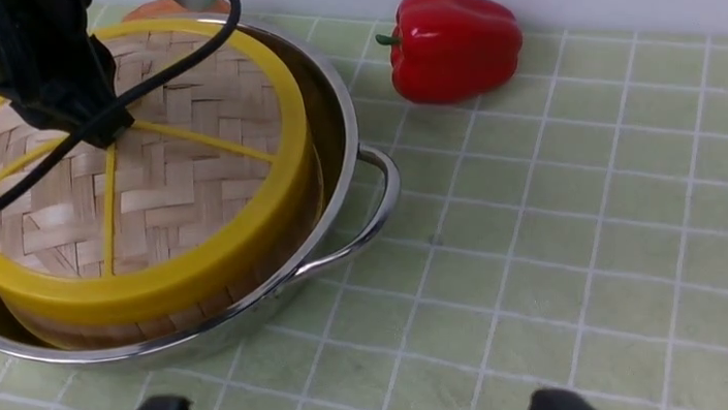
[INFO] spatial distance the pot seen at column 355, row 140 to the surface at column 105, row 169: 14.5 cm.
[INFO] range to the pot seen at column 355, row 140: 55.4 cm.
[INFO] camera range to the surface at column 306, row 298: 57.7 cm.
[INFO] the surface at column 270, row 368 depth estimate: 55.1 cm.
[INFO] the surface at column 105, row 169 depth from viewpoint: 52.4 cm.
